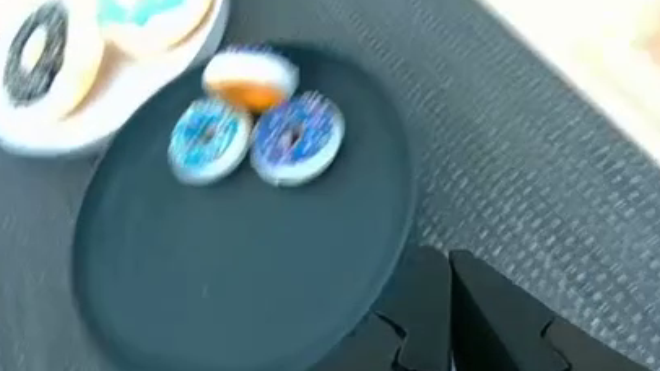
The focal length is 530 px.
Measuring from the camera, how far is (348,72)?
289mm

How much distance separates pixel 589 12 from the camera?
0.897 ft

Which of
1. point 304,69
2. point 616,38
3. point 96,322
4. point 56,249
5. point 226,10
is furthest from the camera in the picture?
point 226,10

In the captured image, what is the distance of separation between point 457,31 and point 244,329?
0.658 feet

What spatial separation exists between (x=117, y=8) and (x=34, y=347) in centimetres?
21.8

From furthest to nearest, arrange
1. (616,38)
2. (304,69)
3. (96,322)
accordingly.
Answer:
(304,69)
(96,322)
(616,38)

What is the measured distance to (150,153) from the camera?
33.4 centimetres

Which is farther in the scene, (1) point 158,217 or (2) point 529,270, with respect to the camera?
(1) point 158,217

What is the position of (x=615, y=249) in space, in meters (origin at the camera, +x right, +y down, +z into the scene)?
(0.126, 0.028, 0.219)

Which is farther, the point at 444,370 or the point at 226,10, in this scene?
the point at 226,10

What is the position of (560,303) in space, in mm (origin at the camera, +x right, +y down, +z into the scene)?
(100, 51, 220)

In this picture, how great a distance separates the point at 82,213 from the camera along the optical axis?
0.313 meters

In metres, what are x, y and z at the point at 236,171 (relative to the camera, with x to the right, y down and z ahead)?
(-0.051, -0.008, 0.310)

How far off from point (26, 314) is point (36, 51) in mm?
172

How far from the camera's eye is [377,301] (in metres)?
0.235

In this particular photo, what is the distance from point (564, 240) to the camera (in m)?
0.230

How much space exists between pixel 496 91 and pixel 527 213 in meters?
0.072

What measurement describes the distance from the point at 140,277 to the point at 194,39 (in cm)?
16.4

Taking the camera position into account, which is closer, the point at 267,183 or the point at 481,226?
the point at 481,226

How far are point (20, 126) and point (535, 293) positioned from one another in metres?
0.345

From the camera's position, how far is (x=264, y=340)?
256mm

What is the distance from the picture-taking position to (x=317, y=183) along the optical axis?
11.20 inches

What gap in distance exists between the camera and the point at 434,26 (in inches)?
12.20
